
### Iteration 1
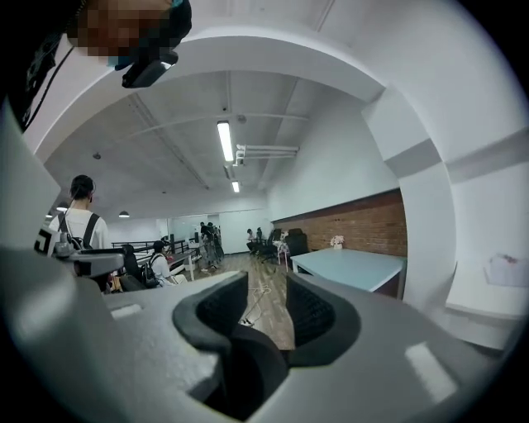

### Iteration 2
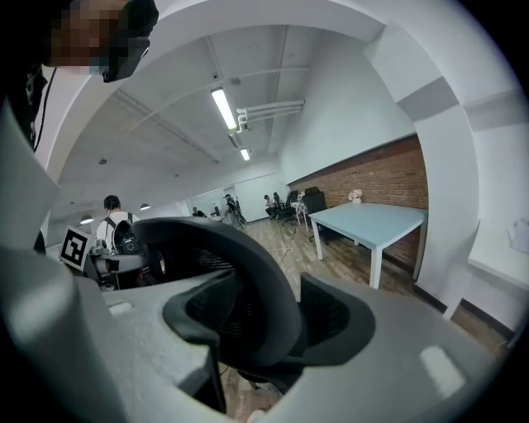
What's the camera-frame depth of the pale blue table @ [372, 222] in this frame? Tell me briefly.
0.92 m.

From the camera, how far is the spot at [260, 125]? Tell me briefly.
3.26 m, roughly.

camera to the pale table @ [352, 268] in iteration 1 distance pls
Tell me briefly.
Close to 0.99 m.

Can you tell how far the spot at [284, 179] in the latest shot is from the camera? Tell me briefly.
Roughly 6.02 m.

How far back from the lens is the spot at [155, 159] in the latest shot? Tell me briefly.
Looks like 3.47 m.

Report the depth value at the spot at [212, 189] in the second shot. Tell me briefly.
About 5.73 m from the camera.

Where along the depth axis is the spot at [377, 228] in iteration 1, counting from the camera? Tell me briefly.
1.16 m.

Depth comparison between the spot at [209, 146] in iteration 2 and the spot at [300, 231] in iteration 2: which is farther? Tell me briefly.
The spot at [209, 146] in iteration 2 is deeper.

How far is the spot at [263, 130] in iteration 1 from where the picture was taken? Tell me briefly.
Around 2.52 m.

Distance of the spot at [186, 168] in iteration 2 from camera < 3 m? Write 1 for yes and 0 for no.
0

